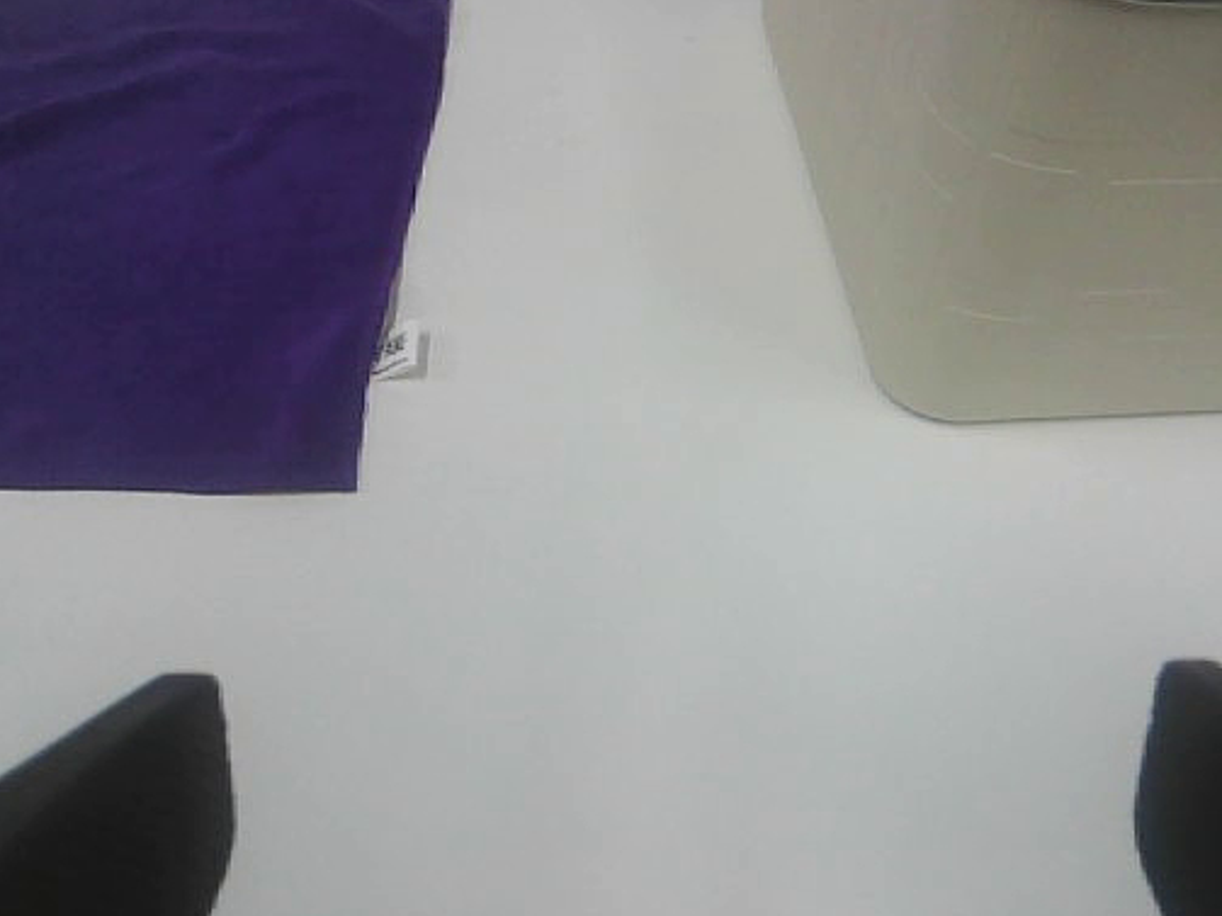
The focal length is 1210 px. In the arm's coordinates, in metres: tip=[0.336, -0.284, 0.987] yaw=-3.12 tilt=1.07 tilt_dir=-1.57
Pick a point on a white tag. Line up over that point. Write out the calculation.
White tag: at (394, 353)
Spot straight below the gripper: below the image
Offset right in the image ≈ -0.094 m
Offset up in the image ≈ 0.279 m
Image right, in the arm's axes = (cos(yaw), sin(yaw)) = (cos(-3.12), sin(-3.12)) = (-1.000, -0.022)
Image up, in the arm's axes = (-sin(yaw), cos(yaw)) = (0.022, -1.000)
Move = offset right · image right + offset up · image up = -0.094 · (-1.000, -0.022) + 0.279 · (0.022, -1.000) = (0.100, -0.277) m
Target = tip + move = (0.336, -0.284) + (0.100, -0.277) = (0.436, -0.561) m
Length of the move = √(0.100² + (-0.277)²) = 0.294 m
Lined up already (within 0.02 m)? 0.294 ≥ 0.02, so no
